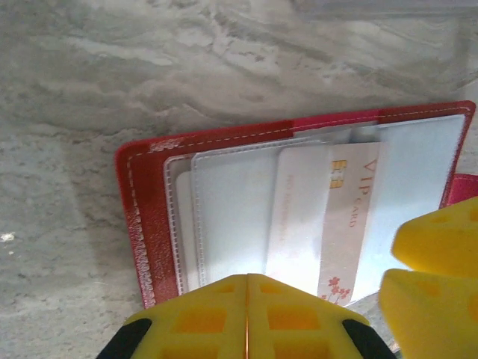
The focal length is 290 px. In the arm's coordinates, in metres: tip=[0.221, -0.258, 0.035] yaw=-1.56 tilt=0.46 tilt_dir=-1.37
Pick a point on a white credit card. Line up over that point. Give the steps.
White credit card: at (302, 181)
Spot straight below the gripper: (224, 257)
Offset right in the picture ≈ 0.032 m
Offset up in the picture ≈ 0.025 m
Picture right, in the arm's axes = (cos(yaw), sin(yaw)) = (cos(-1.56), sin(-1.56)) = (0.011, -1.000)
Picture up, in the arm's axes = (-sin(yaw), cos(yaw)) = (1.000, 0.011)
Move = offset right × picture right + offset up × picture up = 0.032 × (0.011, -1.000) + 0.025 × (1.000, 0.011) = (0.025, -0.032) m
Goal = tip + move = (0.221, -0.258) + (0.025, -0.032) = (0.246, -0.290) m
Length of the move = √(0.025² + (-0.032)²) = 0.041 m
Lined up to begin with (within 0.02 m)? 0.041 ≥ 0.02, so no
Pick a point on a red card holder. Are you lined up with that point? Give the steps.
Red card holder: at (142, 158)
Spot straight below the gripper: (224, 257)
Offset right in the picture ≈ -0.025 m
Offset up in the picture ≈ 0.041 m
Picture right, in the arm's axes = (cos(yaw), sin(yaw)) = (cos(-1.56), sin(-1.56)) = (0.011, -1.000)
Picture up, in the arm's axes = (-sin(yaw), cos(yaw)) = (1.000, 0.011)
Move = offset right × picture right + offset up × picture up = -0.025 × (0.011, -1.000) + 0.041 × (1.000, 0.011) = (0.041, 0.025) m
Goal = tip + move = (0.221, -0.258) + (0.041, 0.025) = (0.262, -0.233) m
Length of the move = √(0.041² + 0.025²) = 0.048 m
Lined up (within 0.02 m)? 0.048 ≥ 0.02, so no
